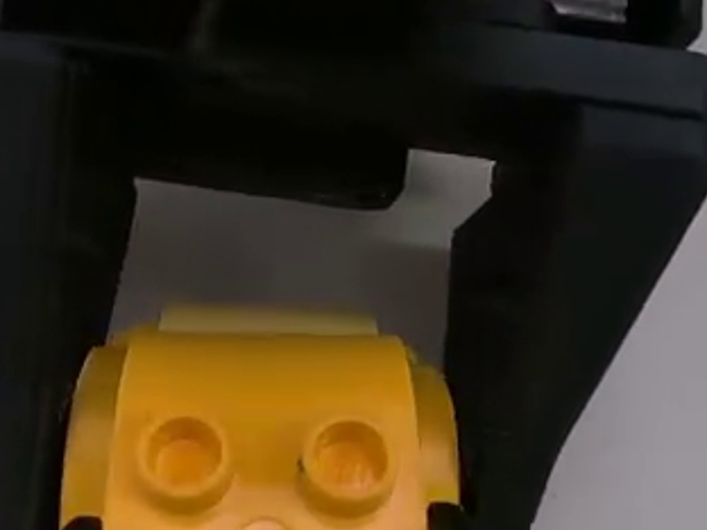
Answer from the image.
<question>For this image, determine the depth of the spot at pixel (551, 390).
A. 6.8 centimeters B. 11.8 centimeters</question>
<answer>B.</answer>
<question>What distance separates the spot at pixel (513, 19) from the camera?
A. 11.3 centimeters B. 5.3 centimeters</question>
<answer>A.</answer>
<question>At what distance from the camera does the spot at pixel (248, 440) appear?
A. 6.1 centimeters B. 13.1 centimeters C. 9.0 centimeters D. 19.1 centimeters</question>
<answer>C.</answer>
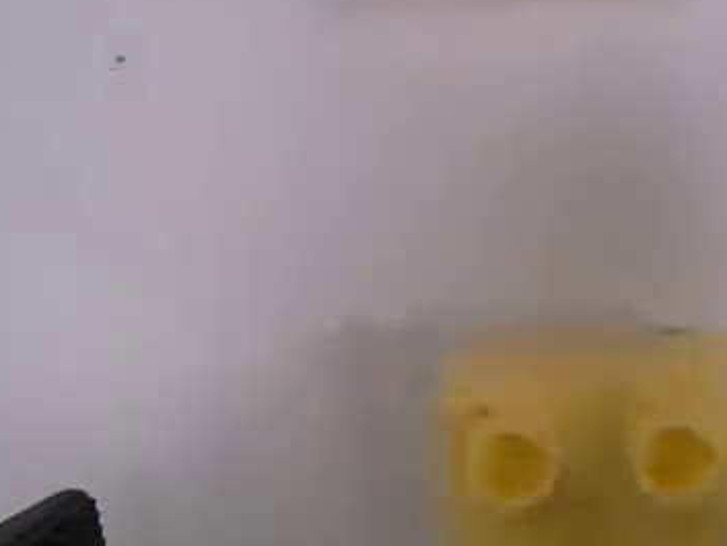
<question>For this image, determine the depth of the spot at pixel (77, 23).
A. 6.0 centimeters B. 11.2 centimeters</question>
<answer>B.</answer>
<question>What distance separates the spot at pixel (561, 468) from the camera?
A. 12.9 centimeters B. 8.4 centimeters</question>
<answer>B.</answer>
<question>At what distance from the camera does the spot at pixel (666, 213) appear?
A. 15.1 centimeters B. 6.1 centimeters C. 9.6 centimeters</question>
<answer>C.</answer>
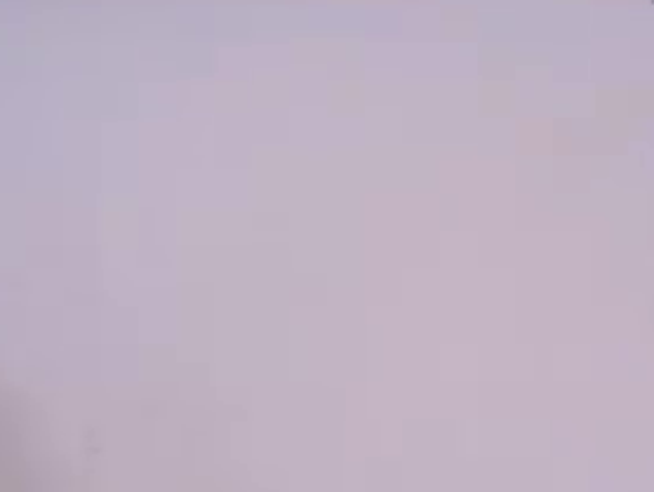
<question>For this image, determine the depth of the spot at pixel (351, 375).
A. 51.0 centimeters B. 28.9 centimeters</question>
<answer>B.</answer>
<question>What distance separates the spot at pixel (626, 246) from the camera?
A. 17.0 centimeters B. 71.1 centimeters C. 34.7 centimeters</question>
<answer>C.</answer>
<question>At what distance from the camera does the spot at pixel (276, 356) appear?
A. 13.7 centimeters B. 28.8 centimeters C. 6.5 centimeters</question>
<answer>B.</answer>
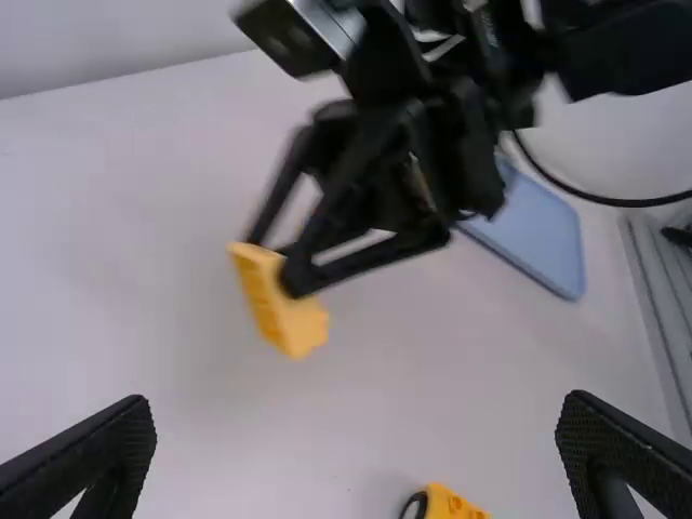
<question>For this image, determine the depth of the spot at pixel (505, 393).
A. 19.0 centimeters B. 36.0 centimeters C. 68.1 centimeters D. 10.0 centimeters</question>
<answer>B.</answer>
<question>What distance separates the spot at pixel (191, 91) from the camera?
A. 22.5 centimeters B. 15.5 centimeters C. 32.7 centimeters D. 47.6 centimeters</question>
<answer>D.</answer>
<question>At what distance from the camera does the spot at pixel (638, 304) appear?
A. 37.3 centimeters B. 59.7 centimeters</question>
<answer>B.</answer>
